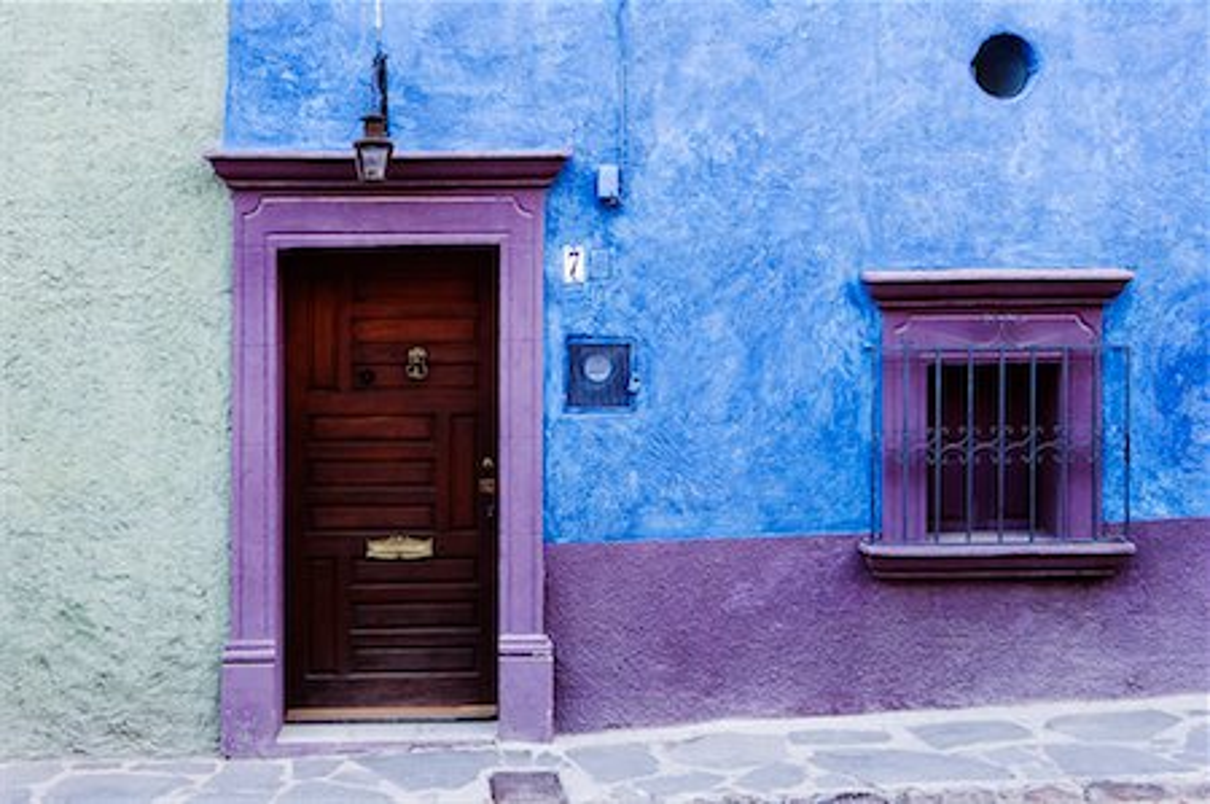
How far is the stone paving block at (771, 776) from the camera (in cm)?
607.4
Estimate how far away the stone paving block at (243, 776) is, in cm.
627.0
